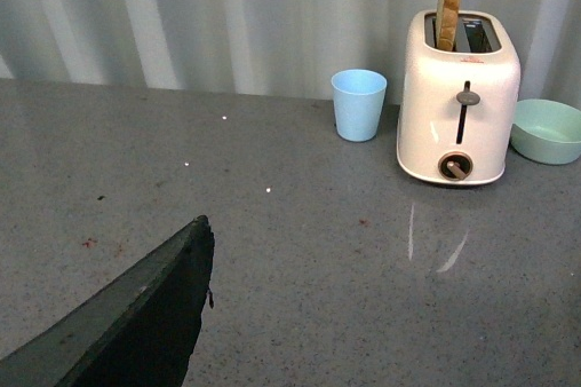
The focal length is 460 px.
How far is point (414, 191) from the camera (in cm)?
56.0
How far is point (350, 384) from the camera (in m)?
0.35
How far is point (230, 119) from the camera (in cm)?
69.9
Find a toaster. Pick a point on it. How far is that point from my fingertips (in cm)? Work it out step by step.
Where the fingertips would meet: pixel (398, 233), depth ~ 10.2 cm
Toaster: pixel (459, 93), depth ~ 47.8 cm
Ahead = object depth - fingertip depth = 47.8 - 10.2 = 37.6 cm
Right of the fingertips ~ 9.6 cm
Down from the fingertips ~ -6.7 cm
Total distance = sqrt(ahead**2 + right**2 + down**2) = sqrt(37.6**2 + 9.6**2 + (-6.7)**2) = 39.4 cm
